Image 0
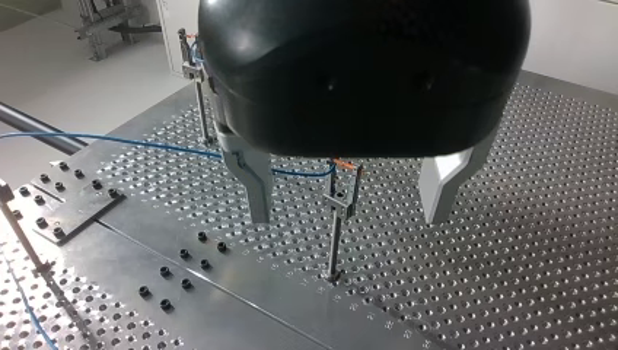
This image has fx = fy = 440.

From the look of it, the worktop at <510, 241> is 0.547m from the camera.
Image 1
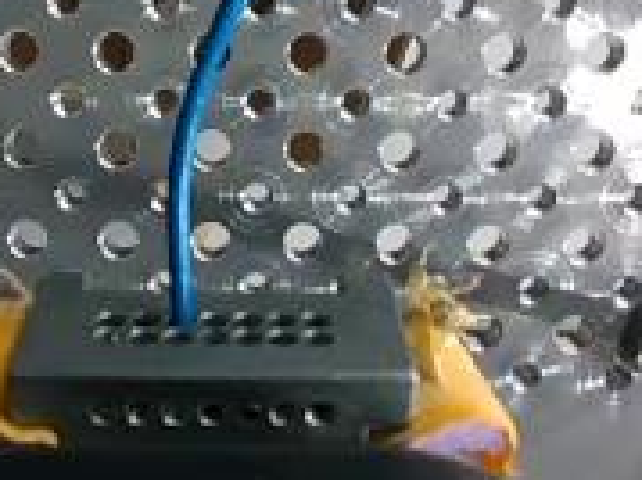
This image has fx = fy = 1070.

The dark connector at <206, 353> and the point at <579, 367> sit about 0.147m from each other.
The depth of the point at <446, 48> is 0.227m.
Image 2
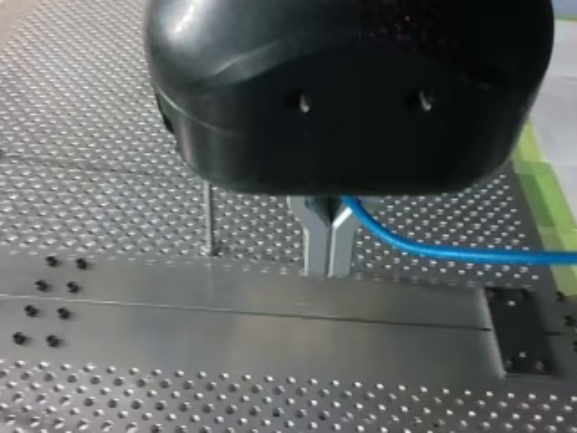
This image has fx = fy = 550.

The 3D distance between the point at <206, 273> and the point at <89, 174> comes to 0.207m.
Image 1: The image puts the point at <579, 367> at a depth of 0.246m.
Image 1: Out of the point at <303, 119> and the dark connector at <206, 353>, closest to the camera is the dark connector at <206, 353>.
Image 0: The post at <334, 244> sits 0.460m from the camera.
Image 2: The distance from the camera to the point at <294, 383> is 0.489m.
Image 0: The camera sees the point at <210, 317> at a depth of 0.452m.
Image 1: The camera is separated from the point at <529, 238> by 0.238m.
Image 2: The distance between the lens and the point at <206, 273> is 0.566m.
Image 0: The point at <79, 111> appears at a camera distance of 1.909m.
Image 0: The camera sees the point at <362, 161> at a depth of 0.650m.
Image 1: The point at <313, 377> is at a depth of 0.116m.
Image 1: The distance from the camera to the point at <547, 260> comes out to 0.240m.
